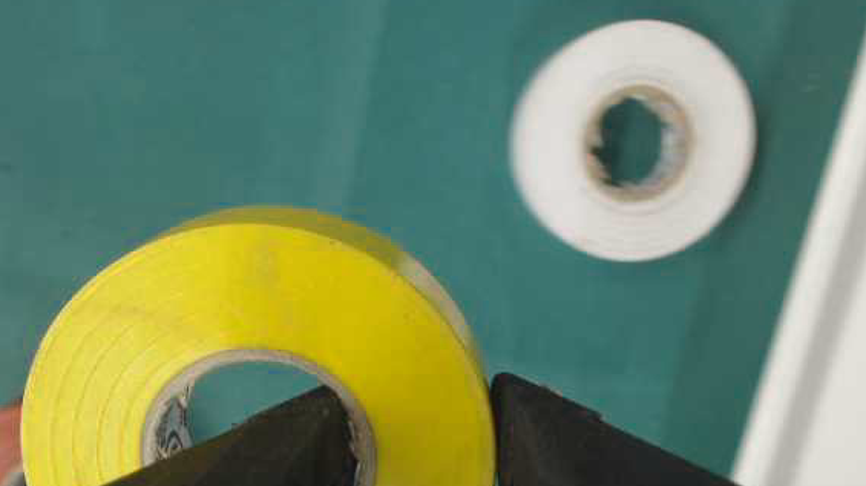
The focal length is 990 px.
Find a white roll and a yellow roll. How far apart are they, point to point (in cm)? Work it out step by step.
White roll: pixel (659, 65), depth ≈ 31.2 cm
Yellow roll: pixel (305, 288), depth ≈ 13.6 cm
Gap across the image ≈ 12.2 cm
Depth gap = 31.2 - 13.6 = 17.6 cm
Distance = sqrt(gap across the image^2 + depth gap^2) = sqrt(12.2^2 + 17.6^2) = 21.4 cm
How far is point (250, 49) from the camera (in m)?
0.32
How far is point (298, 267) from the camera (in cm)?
13.5
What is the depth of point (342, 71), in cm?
32.2
